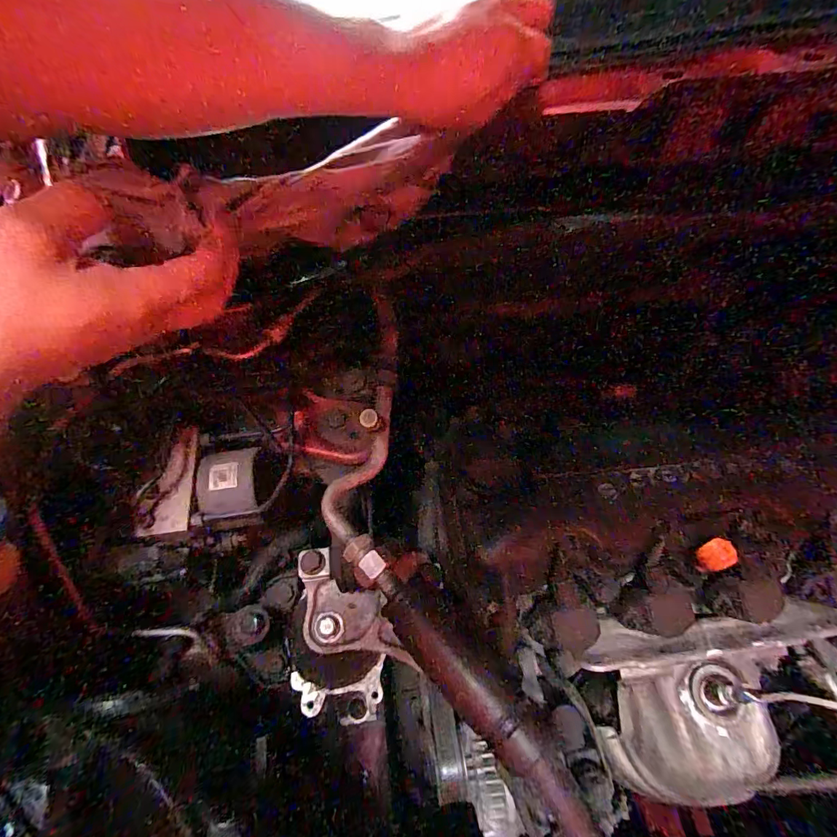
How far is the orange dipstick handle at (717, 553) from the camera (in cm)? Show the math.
Opposite edges: (695, 555), (738, 555)
Real size ≈ 3.9 cm
Size in the image = 738 - 695 = 43 px
Focal length ≈ 440 px
Depth = focal length * real size / size in the image = 440 * 3.9 / 43 = 39.9 cm
